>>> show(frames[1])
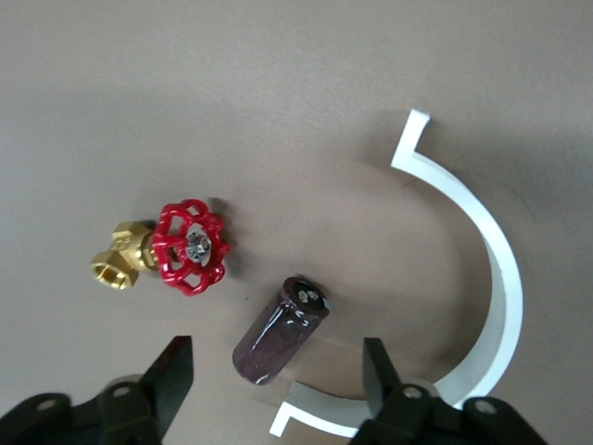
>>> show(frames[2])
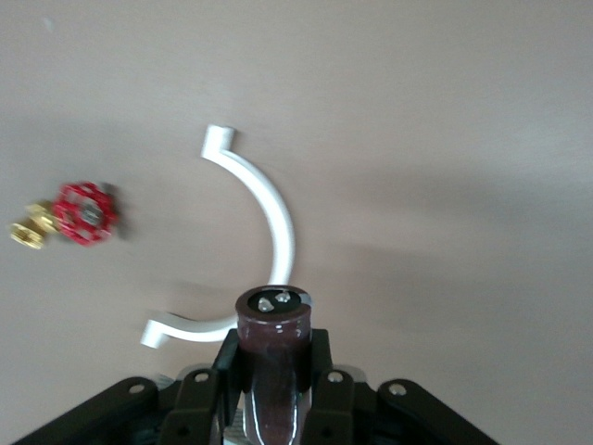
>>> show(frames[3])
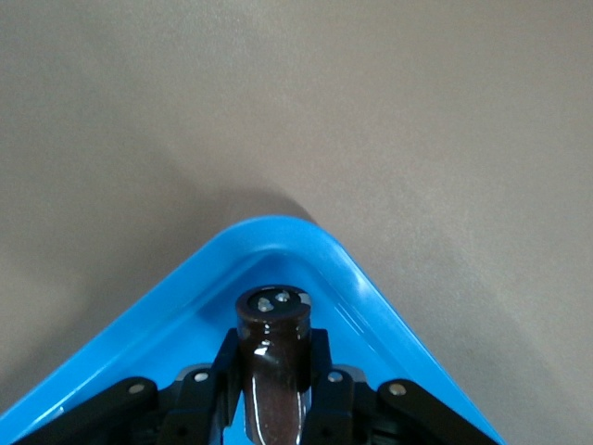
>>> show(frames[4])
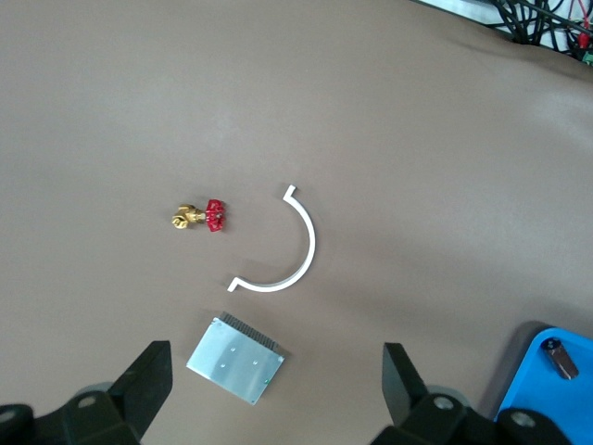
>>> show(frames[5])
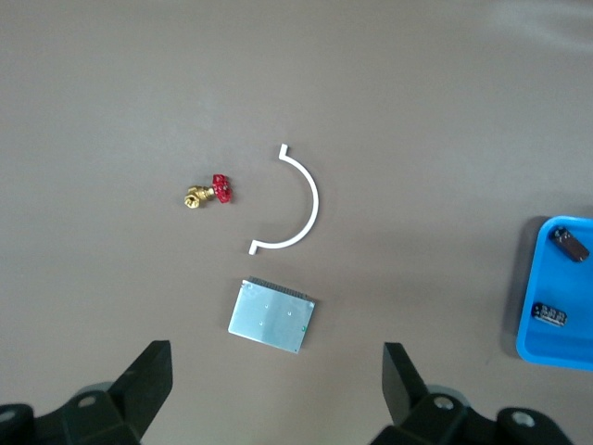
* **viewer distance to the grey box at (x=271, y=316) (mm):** 625
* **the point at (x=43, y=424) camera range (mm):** 102
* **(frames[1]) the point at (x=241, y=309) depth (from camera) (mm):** 226
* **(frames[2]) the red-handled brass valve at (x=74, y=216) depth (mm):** 267
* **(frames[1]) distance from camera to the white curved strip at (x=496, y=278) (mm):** 174
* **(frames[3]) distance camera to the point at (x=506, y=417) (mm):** 198
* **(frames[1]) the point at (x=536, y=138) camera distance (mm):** 163
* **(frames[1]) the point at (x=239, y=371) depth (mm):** 204
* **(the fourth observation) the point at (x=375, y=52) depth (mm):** 553
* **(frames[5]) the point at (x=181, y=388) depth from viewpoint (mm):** 682
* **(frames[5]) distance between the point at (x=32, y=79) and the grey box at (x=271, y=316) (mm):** 589
